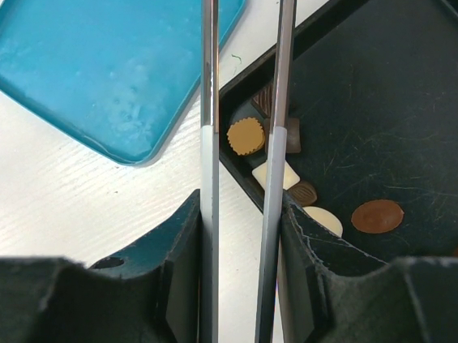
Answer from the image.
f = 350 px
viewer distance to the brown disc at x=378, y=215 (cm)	26
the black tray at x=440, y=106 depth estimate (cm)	28
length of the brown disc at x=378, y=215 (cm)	4
